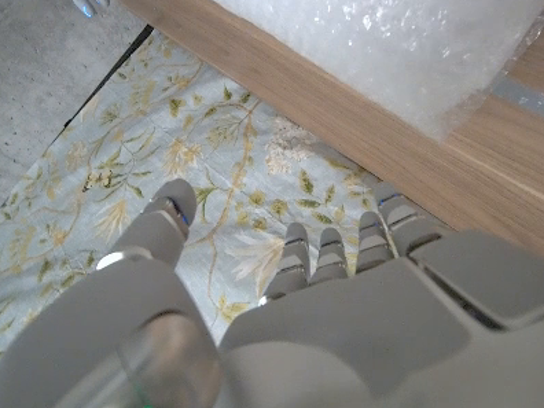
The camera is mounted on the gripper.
The distance from the camera to point [334, 180] is 51.8 centimetres.
Along the camera's viewing axis, point [257, 279] is 46.7 centimetres out.
Comparing how far point [202, 128] and point [319, 136] are from the camera, the nearer is point [319, 136].
The camera is separated from point [18, 187] by 80.6 centimetres.
The depth of point [235, 26] is 50.4 centimetres.
The depth of point [350, 80] is 18.5 centimetres.
Going straight from point [334, 180] to point [319, 136] covers 9.4 centimetres.
